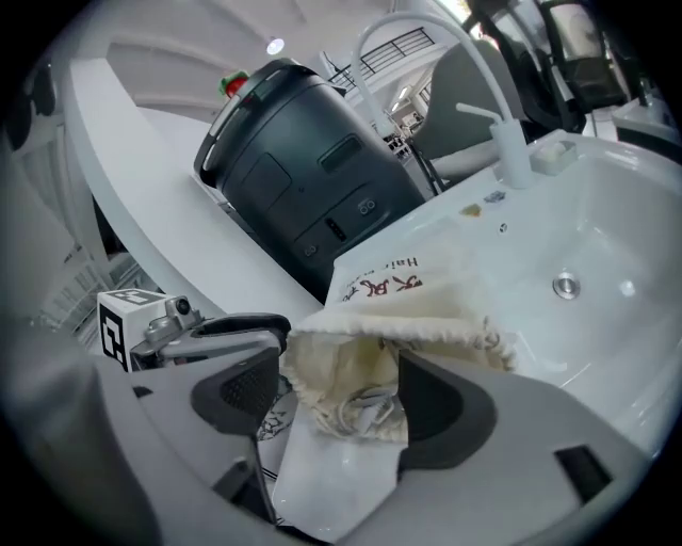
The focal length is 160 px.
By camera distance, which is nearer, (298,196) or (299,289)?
(298,196)

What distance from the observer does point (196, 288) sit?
290 mm

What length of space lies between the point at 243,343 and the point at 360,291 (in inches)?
5.14

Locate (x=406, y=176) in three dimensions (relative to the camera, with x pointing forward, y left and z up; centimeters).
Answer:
(43.1, -20.7, 28.9)

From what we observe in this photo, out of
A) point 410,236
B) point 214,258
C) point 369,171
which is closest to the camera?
point 410,236

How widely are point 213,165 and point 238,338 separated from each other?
0.596 m

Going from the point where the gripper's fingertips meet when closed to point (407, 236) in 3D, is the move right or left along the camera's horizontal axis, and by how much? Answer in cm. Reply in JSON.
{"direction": "right", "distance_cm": 14.5}

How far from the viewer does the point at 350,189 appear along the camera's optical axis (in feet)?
1.394

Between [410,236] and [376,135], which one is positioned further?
[376,135]

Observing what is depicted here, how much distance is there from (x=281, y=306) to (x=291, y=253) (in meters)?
0.197

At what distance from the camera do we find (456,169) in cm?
47.2

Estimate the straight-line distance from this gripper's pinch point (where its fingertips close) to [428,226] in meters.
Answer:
0.291

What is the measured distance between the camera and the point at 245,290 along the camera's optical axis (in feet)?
1.277

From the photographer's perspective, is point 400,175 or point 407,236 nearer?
point 407,236

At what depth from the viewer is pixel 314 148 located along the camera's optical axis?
37.1 cm

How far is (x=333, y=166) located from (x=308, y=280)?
40.6 centimetres

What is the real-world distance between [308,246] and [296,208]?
132 mm

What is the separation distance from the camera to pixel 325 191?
431 mm

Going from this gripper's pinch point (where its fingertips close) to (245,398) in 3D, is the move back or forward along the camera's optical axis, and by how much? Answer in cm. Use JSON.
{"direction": "back", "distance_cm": 5.5}

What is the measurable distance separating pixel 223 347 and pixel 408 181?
0.559 meters

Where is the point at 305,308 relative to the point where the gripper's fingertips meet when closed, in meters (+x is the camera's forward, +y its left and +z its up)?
(0.423, 0.107, -0.075)

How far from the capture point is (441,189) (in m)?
0.553

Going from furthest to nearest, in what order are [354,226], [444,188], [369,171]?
[444,188], [354,226], [369,171]

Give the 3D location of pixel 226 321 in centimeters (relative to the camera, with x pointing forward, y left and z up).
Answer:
(15.2, 12.4, -5.6)

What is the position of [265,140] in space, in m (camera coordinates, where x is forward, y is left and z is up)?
(0.357, 0.206, 0.368)

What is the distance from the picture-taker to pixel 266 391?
6.5cm

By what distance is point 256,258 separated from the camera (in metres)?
0.461
